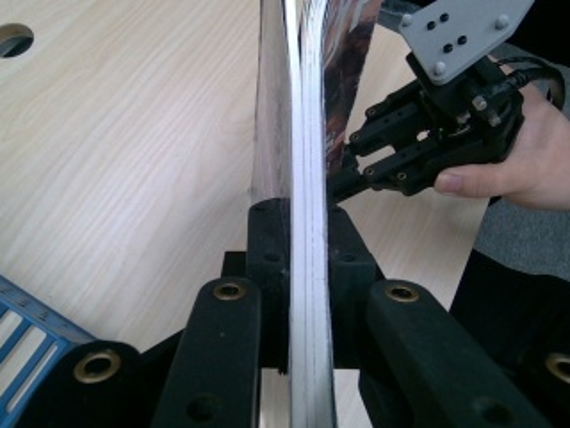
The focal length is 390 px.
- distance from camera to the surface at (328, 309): 7.6 cm
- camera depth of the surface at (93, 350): 6.2 cm
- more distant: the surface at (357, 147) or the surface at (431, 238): The surface at (431, 238)
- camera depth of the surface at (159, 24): 42.6 cm
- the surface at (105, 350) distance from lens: 6.2 cm
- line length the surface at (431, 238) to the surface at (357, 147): 13.5 cm
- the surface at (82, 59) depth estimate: 39.7 cm
